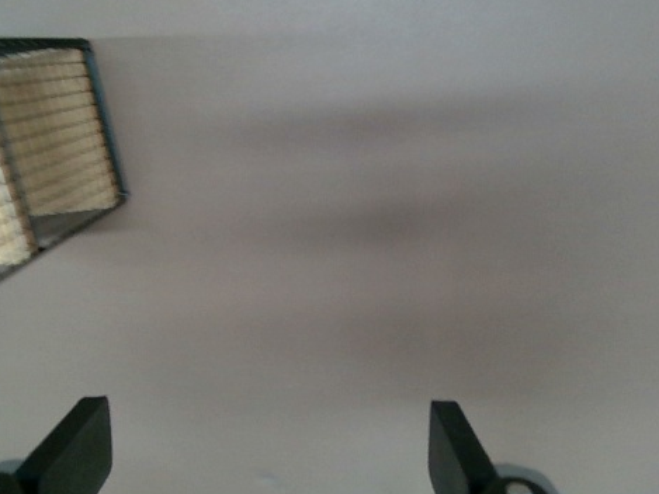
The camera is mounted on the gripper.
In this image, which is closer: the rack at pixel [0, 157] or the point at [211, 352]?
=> The rack at pixel [0, 157].
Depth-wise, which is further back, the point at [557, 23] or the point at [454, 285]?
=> The point at [454, 285].
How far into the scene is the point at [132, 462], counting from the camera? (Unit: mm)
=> Approx. 667 millimeters.
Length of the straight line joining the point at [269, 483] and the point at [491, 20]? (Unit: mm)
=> Approx. 553 millimeters.
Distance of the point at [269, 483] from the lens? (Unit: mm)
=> Approx. 656 millimeters.
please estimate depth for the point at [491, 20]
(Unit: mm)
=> Approx. 439 millimeters.
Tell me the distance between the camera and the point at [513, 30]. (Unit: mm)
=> Approx. 440 millimeters.
